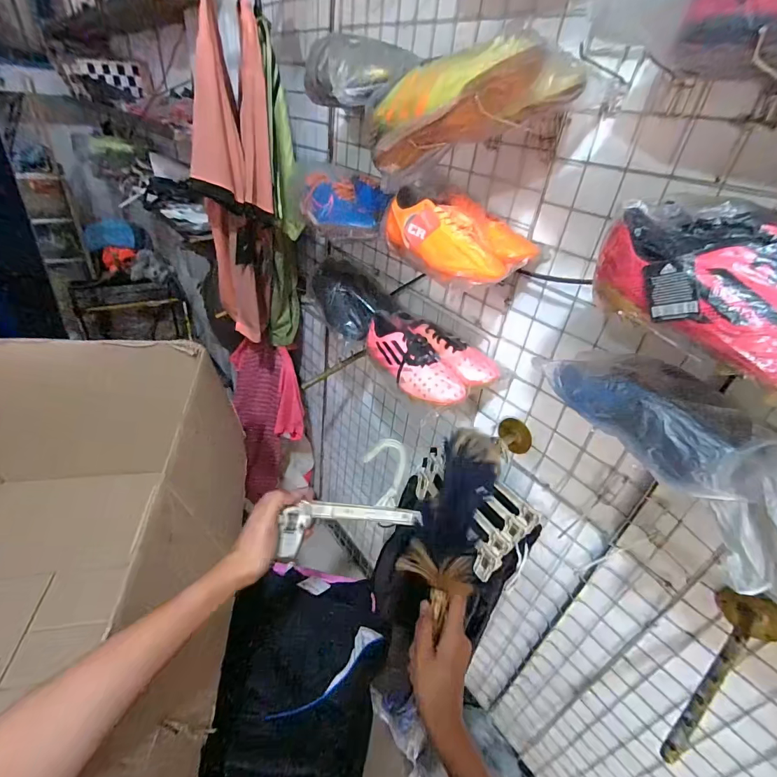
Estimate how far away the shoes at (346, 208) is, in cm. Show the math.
Endpoints: (300, 196), (392, 196)
Actual size ≈ 17.7 cm
Size in pixels = 392 − 300 = 92 px
Focal length ≈ 390 px
Distance from the camera = focal length × actual size ÷ size in pixels = 390 × 17.7 ÷ 92 = 75.0 cm
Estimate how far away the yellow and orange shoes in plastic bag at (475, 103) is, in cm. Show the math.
Endpoints: (370, 150), (581, 61)
Actual size ≈ 30.2 cm
Size in pixels = √((581 − 370)² + (150 − 61)²) = 229 px
Distance from the camera = focal length × actual size ÷ size in pixels = 390 × 30.2 ÷ 229 = 51.4 cm
